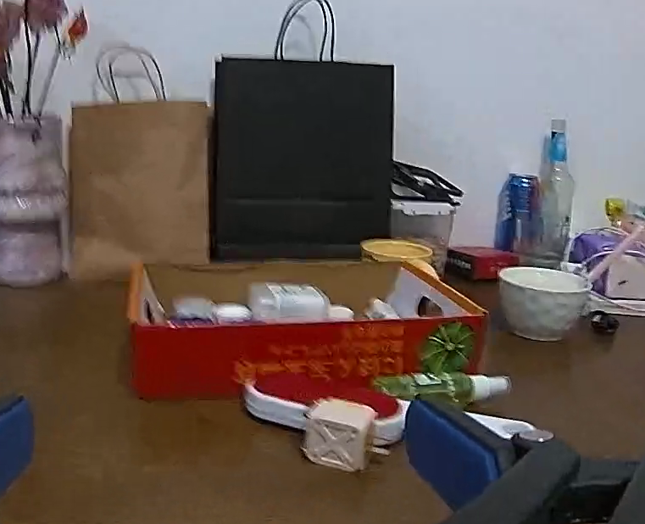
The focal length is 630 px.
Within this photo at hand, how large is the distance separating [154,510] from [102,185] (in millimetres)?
620

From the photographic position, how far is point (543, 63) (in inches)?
41.74

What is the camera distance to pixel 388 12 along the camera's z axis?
3.213ft

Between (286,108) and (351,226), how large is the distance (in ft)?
0.637

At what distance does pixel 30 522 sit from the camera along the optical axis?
34.1 cm

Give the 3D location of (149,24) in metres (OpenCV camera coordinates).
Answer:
(-0.258, -0.367, 0.899)

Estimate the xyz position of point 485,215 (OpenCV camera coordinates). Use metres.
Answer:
(0.291, -0.080, 1.099)

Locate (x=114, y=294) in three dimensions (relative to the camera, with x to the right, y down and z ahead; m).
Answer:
(-0.279, 0.045, 0.822)

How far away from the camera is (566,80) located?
107.7 centimetres

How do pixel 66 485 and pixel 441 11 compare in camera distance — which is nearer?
pixel 66 485

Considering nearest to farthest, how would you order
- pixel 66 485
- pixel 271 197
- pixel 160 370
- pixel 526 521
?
1. pixel 526 521
2. pixel 66 485
3. pixel 160 370
4. pixel 271 197

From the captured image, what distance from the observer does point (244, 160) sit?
2.868ft

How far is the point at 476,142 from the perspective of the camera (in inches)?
41.92

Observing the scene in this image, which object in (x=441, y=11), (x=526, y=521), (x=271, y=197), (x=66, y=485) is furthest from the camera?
(x=441, y=11)

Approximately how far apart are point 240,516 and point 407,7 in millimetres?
860

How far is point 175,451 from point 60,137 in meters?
0.574

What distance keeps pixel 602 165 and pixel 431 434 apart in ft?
3.778

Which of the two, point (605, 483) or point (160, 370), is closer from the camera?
point (605, 483)

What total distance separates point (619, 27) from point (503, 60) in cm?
28.7

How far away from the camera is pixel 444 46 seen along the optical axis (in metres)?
1.013

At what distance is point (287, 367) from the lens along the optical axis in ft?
1.806

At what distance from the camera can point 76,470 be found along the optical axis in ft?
1.345

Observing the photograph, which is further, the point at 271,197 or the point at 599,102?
the point at 599,102
